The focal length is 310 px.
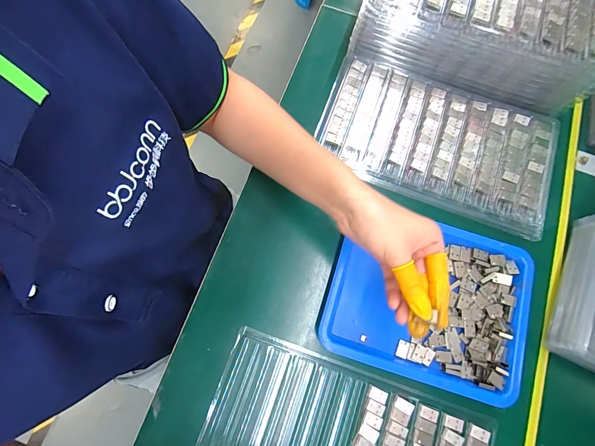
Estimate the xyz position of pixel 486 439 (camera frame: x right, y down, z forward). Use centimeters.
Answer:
(19.7, 22.6, 32.6)

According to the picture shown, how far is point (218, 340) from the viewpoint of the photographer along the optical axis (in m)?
0.35

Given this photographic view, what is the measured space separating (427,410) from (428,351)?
60 mm

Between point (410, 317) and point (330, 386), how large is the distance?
136 mm

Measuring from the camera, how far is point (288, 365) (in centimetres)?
34.1

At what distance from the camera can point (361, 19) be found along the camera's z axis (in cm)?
37.8

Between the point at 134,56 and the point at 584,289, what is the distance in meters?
0.48

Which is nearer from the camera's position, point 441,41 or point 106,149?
point 106,149

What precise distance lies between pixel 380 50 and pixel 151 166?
1.138ft

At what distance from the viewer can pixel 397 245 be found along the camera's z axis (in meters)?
0.26

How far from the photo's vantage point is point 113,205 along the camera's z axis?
203 mm

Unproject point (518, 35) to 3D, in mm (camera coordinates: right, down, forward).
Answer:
(255, -216, 360)

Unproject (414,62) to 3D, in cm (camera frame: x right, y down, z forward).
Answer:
(15.8, -21.7, 42.1)

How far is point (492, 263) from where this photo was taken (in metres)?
0.36

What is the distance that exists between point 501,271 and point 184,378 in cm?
37.6

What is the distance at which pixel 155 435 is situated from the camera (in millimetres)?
325

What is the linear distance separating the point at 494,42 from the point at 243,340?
0.44 meters

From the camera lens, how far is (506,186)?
1.272 ft

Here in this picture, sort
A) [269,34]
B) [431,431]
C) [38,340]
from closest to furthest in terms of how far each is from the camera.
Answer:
[38,340], [431,431], [269,34]

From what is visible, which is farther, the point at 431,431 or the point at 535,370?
the point at 535,370

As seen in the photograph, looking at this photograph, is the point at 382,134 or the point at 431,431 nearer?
the point at 431,431

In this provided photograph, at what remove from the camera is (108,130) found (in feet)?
0.62

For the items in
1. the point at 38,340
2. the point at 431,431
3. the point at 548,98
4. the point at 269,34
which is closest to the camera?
the point at 38,340
